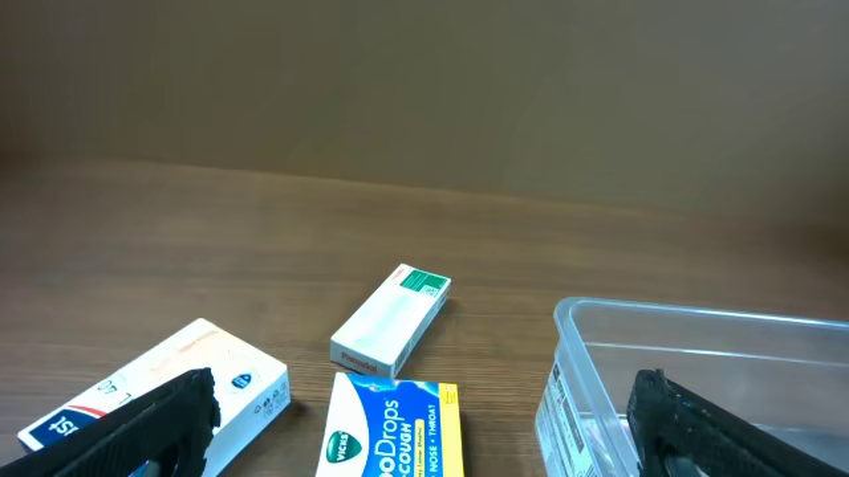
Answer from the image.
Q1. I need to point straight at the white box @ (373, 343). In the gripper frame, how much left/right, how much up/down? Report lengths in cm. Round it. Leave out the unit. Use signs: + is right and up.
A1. (-4, -13)

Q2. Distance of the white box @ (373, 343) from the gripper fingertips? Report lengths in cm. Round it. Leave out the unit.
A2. 22

